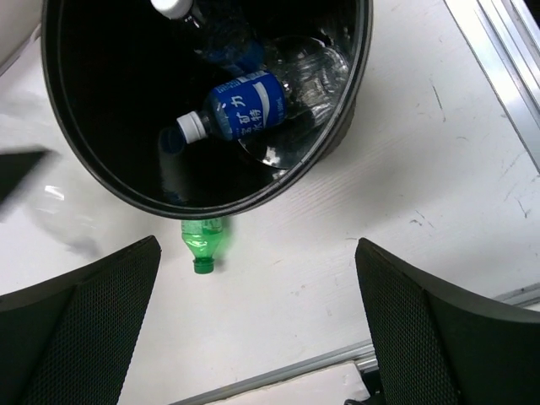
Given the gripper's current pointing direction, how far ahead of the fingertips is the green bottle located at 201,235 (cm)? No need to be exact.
Approximately 19 cm.
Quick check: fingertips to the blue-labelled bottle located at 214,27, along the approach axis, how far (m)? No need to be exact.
I'd say 0.23 m.
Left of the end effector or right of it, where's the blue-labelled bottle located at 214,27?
Confirmed: left.
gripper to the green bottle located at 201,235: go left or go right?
Left for the green bottle located at 201,235.
